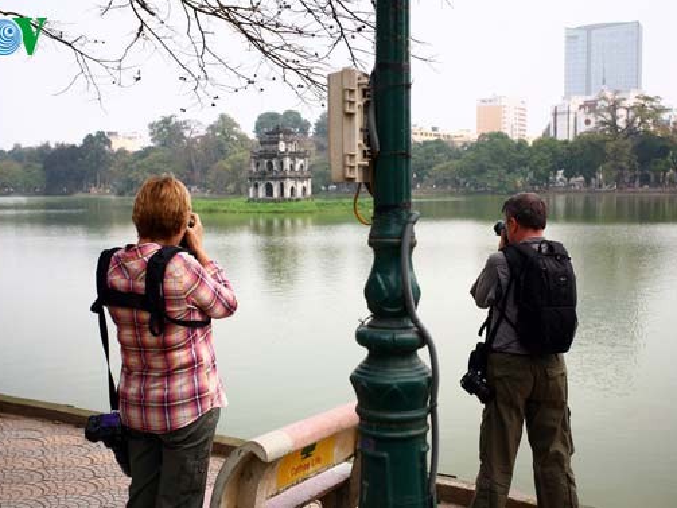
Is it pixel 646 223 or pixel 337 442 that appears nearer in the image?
pixel 337 442

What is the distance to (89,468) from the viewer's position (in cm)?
407

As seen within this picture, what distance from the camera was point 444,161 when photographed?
72705 millimetres

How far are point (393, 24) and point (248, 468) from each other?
1344 mm

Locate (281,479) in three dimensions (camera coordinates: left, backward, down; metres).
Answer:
(0.17, -2.52, 0.69)

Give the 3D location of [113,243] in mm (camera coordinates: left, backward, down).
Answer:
(6813, -24809, -327)

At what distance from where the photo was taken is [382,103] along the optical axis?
2.31 m

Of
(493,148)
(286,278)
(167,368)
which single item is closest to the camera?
(167,368)

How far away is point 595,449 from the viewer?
20.1 feet

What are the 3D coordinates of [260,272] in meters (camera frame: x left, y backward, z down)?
(1.65, -17.30, 0.40)

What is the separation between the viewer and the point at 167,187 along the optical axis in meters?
2.30

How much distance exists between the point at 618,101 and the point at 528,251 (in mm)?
70123

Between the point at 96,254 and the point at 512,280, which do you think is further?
the point at 96,254

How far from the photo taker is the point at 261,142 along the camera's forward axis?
5570 cm

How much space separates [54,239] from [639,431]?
24.3 m

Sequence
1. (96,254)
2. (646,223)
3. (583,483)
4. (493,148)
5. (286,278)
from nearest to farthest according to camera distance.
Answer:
(583,483) < (286,278) < (96,254) < (646,223) < (493,148)

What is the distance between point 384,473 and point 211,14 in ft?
10.6

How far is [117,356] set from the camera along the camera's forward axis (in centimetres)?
954

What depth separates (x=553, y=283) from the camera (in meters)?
2.86

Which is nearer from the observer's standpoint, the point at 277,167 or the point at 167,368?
the point at 167,368

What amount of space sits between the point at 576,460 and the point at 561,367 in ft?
10.5

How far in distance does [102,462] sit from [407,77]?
2.81 m

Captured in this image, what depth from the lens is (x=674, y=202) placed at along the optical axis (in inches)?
1966
